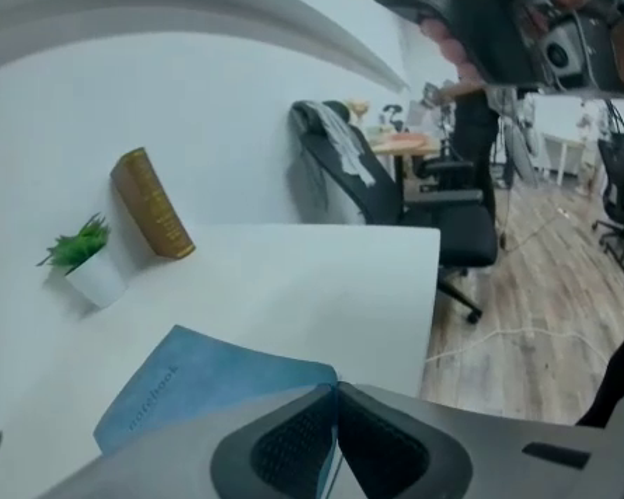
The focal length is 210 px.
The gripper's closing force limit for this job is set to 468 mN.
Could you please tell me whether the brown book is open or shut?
The brown book is shut.
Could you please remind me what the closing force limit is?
468 mN
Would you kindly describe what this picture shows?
A gripper reaches over a white table holding a small potted plant, a brown book and a blue notebook, with an office chair, a cluttered desk and a person in the background.
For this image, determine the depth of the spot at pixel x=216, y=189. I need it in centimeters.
approximately 63.4 cm
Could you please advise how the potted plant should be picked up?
Gently, by its pot
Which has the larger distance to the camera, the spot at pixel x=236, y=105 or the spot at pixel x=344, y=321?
the spot at pixel x=236, y=105
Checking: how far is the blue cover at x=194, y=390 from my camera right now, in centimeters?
approximately 14.2 cm
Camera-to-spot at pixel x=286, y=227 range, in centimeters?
approximately 39.8 cm
